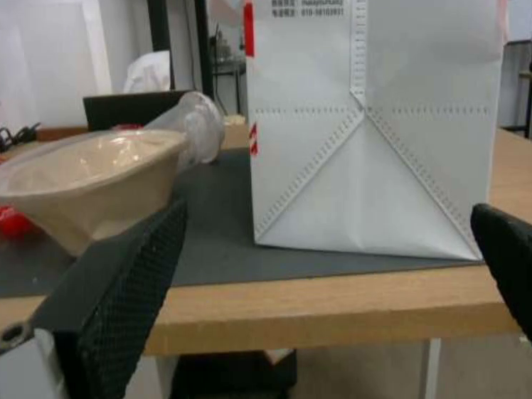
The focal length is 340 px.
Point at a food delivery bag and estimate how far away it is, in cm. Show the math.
Pixel: (368, 95)
Opposite edges: (247, 99), (498, 99)
Apparent size = 498 − 247 = 251 px
Actual size ≈ 18.1 cm
Distance from the camera = focal length × actual size ÷ apparent size = 340 × 18.1 ÷ 251 = 24.5 cm
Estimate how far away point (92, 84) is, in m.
0.792
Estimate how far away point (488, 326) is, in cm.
22.2
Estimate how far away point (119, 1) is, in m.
0.840
